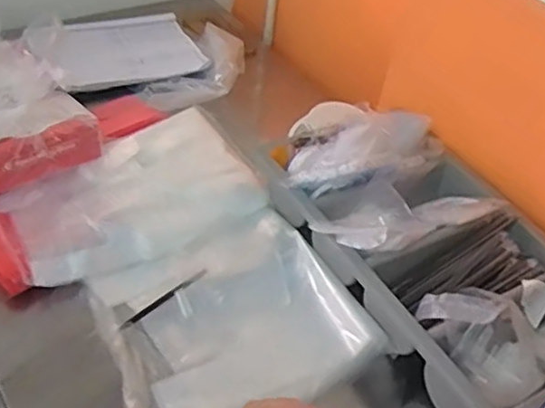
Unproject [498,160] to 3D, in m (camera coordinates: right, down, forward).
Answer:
(0.365, -0.070, 1.055)

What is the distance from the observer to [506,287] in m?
0.844

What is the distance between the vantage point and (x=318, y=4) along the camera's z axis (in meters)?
1.463

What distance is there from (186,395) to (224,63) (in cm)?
63.3

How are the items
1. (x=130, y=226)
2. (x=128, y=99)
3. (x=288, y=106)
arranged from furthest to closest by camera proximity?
1. (x=288, y=106)
2. (x=128, y=99)
3. (x=130, y=226)

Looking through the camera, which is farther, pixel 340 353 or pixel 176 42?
pixel 176 42

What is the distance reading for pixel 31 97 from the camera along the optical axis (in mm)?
898

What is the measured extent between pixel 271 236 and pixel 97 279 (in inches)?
9.43

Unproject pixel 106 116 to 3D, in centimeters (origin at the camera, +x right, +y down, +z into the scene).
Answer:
(-27.3, -14.4, 107.5)

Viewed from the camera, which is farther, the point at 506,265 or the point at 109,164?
the point at 109,164

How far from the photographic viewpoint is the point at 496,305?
0.703 meters

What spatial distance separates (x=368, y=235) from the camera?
80.3 cm

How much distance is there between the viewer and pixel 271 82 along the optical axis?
1.529 m

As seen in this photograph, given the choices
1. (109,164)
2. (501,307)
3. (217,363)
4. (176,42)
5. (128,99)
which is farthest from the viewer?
(176,42)

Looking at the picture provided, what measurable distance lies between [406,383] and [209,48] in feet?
2.347

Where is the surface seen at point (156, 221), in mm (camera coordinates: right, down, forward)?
(-158, 23, 893)

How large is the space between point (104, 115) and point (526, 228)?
675 mm

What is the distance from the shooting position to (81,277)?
83.0cm

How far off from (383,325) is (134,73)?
63.8 centimetres

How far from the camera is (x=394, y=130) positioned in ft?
3.071

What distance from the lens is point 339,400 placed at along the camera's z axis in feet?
2.489

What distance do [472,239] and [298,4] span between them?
0.793m

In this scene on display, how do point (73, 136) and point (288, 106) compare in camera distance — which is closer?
point (73, 136)
